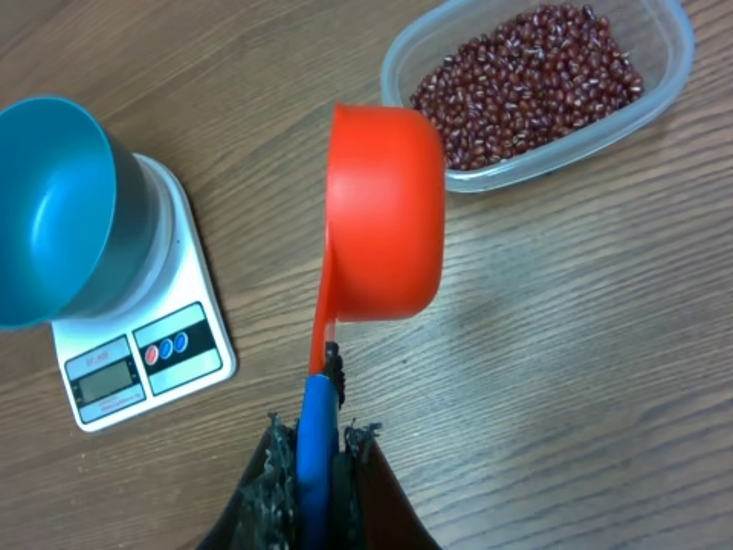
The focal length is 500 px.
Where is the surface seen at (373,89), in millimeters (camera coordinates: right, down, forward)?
(5, -146, 390)

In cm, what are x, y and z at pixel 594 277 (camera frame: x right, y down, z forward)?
(14.6, 0.1, 32.7)

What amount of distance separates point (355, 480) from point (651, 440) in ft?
0.978

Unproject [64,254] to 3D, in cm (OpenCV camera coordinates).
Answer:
(-25.0, -1.7, 39.4)

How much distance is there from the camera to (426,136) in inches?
4.58

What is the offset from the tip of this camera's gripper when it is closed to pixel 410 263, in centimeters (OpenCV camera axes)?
(1.6, -3.7, 1.7)

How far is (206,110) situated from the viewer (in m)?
0.429

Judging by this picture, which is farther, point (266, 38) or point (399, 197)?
point (266, 38)

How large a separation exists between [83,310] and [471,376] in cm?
27.2

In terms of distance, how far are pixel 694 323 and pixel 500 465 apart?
14.5 cm

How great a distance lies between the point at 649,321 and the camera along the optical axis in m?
0.315

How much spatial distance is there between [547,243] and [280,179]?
0.207 m

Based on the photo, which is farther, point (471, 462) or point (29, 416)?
point (29, 416)

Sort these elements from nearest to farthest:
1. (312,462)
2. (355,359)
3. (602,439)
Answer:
(312,462) → (602,439) → (355,359)

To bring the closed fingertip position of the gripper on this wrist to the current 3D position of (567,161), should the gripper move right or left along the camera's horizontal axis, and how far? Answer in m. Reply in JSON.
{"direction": "right", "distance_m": 0.118}

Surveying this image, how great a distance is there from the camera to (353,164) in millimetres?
109

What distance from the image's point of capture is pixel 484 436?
329 mm

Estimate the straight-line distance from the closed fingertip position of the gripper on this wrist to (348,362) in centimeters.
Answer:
26.7

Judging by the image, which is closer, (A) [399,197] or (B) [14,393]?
(A) [399,197]

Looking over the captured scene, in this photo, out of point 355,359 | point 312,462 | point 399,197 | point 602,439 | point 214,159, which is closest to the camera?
point 312,462

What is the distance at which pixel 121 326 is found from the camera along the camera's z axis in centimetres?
38.9

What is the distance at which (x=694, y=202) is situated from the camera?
0.319 m

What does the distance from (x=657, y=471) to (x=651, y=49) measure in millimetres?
244

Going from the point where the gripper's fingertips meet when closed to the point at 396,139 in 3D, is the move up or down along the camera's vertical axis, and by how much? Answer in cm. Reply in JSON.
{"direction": "up", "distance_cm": 6.5}

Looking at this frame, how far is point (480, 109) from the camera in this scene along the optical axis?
0.314 meters

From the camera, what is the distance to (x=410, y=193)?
0.109m

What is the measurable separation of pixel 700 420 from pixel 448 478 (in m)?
0.152
